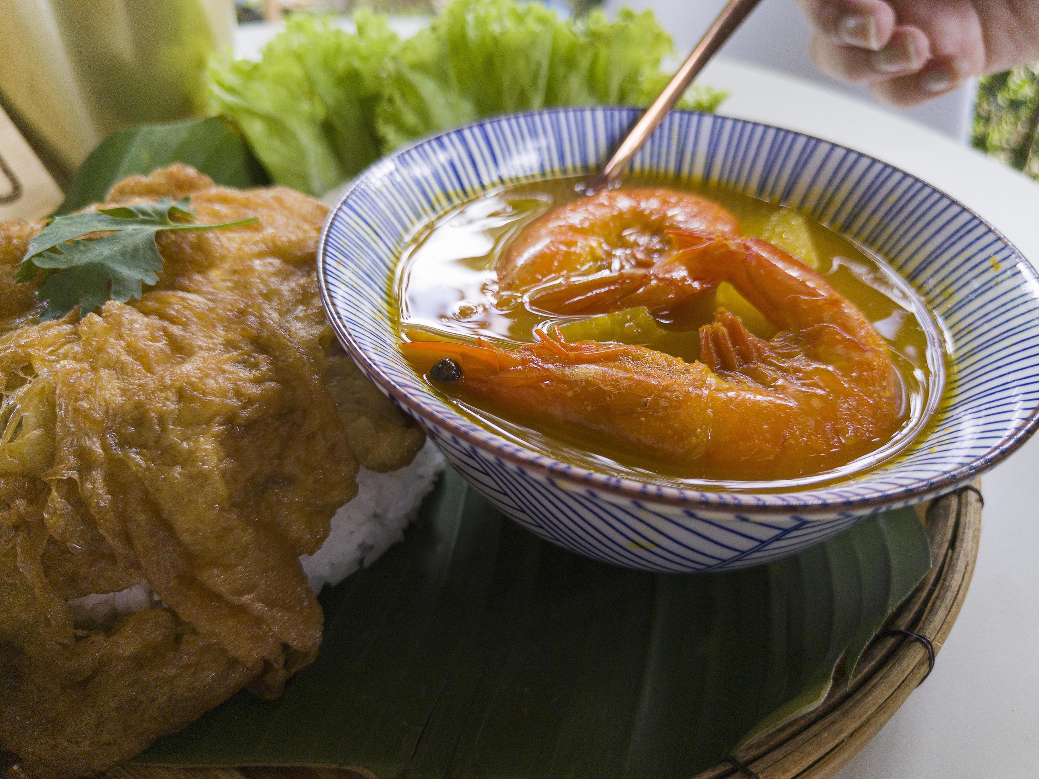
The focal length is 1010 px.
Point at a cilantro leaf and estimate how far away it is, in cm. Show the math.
Pixel: (104, 253)
Edges: (17, 280), (256, 218)
Span in the image = sqrt((256 - 17)^2 + (280 - 218)^2) = 247 px
Physical span ≈ 5.2 cm
Distance = focal length * physical span / span in the image = 1010 * 5.2 / 247 = 21.3 cm
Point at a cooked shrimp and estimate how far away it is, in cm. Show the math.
Pixel: (713, 394)
Edges: (422, 369), (896, 373)
Span in the image = sqrt((896 - 422)^2 + (373 - 369)^2) = 474 px
Physical span ≈ 9.5 cm
Distance = focal length * physical span / span in the image = 1010 * 9.5 / 474 = 20.2 cm
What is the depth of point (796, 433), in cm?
19.6
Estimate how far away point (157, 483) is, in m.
0.192
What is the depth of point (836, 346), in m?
0.209
